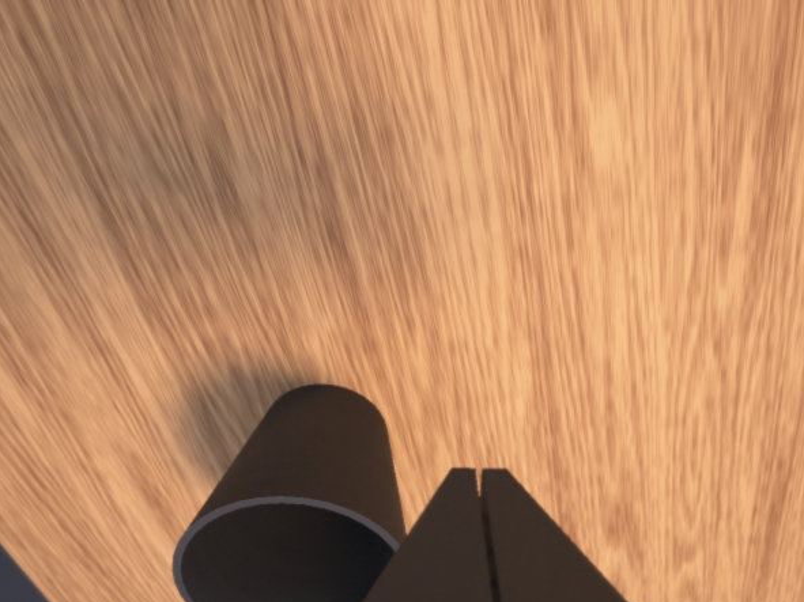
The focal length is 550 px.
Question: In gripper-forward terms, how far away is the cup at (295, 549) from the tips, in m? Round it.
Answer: That'd be 0.09 m.

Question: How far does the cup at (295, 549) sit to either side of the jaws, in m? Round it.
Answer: Roughly 0.06 m to the left for the cup at (295, 549).

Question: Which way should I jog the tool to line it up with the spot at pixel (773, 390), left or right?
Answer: It's right for the spot at pixel (773, 390).

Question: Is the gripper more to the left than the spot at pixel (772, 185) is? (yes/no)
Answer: yes

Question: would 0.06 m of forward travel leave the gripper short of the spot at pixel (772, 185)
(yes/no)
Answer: yes

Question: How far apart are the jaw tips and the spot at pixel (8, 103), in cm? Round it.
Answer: 21 cm in a straight line.

